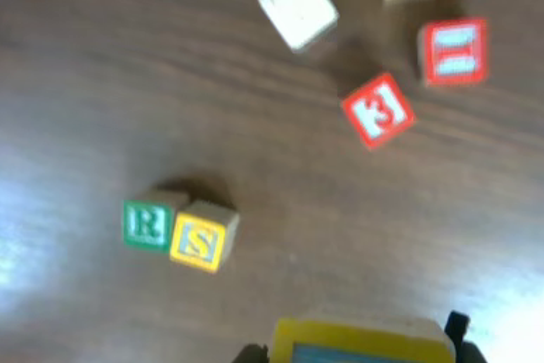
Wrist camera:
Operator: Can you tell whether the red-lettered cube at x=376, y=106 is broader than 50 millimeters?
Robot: no
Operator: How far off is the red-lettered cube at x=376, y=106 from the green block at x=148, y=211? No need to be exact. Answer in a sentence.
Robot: distance from the green block at x=148, y=211 to the red-lettered cube at x=376, y=106 is roughly 150 millimeters
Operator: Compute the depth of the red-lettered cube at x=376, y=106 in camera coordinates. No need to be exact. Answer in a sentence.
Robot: The z-distance from the camera to the red-lettered cube at x=376, y=106 is 250 millimeters.
